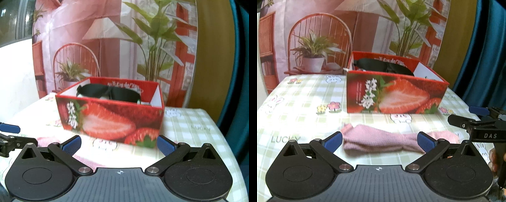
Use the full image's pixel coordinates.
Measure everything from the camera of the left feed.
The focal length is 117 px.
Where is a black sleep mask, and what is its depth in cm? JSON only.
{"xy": [109, 92], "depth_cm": 38.7}
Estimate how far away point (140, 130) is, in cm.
28.5
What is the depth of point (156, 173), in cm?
5.3
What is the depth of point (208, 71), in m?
0.460
